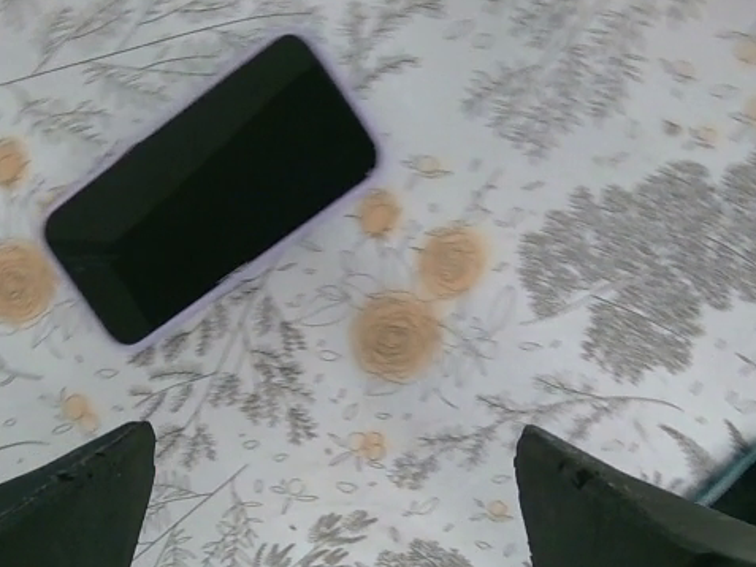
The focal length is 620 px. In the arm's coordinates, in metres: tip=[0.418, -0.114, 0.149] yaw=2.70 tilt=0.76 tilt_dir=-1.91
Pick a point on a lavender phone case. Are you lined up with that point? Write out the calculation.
Lavender phone case: at (267, 258)
Where the gripper would land if lowered straight down: (360, 367)
Gap right in the picture ~ -0.043 m
Gap up in the picture ~ 0.048 m
Picture right, in the arm's axes = (cos(yaw), sin(yaw)) = (cos(2.70), sin(2.70)) = (-0.904, 0.427)
Picture up, in the arm's axes = (-sin(yaw), cos(yaw)) = (-0.427, -0.904)
Move = gap right * picture right + gap up * picture up = -0.043 * (-0.904, 0.427) + 0.048 * (-0.427, -0.904) = (0.018, -0.062) m
Target = tip + move = (0.418, -0.114) + (0.018, -0.062) = (0.436, -0.176) m
Length of the move = sqrt(0.018**2 + (-0.062)**2) = 0.065 m
Lined up (within 0.02 m)? 0.065 >= 0.02, so no
